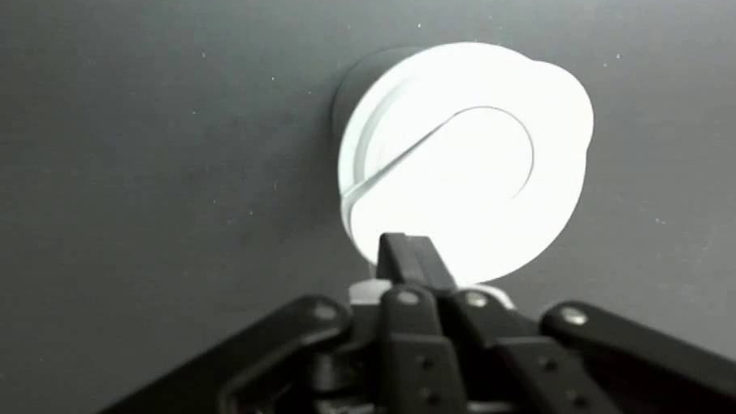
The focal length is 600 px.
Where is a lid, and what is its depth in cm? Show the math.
Pixel: (465, 138)
Edge pixels: (345, 130), (580, 191)
Apparent size = sqrt((580 - 345)^2 + (191 - 130)^2) = 243 px
Actual size ≈ 8.6 cm
Depth = focal length * actual size / apparent size = 600 * 8.6 / 243 = 21.2 cm
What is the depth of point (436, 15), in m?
0.42
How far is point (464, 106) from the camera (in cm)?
20.2
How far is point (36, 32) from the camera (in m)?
0.44
